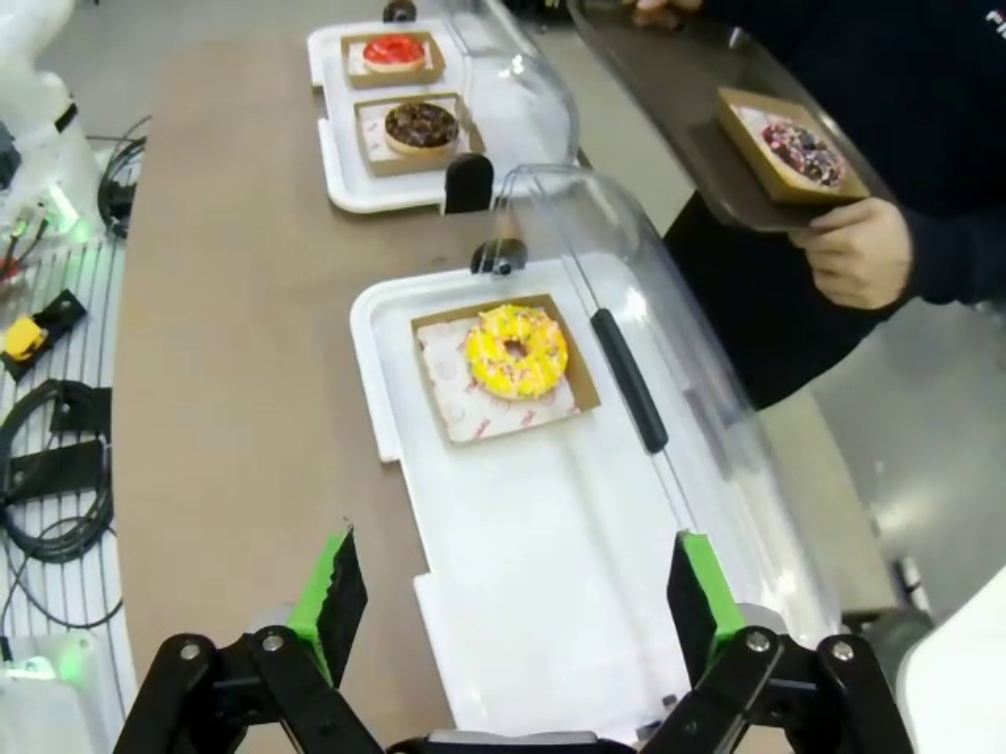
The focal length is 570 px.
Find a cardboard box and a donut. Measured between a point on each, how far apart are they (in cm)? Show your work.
Cardboard box: pixel (745, 113), depth ≈ 48.7 cm
Donut: pixel (514, 349), depth ≈ 53.3 cm
Difference in the image plane ≈ 33.2 cm
Depth difference = 53.3 − 48.7 = 4.6 cm
Distance = √(difference in the image plane² + depth difference²) = √(33.2² + 4.6²) = 33.5 cm
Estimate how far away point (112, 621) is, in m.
0.488
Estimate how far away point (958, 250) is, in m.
0.382
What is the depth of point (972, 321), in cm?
206.9
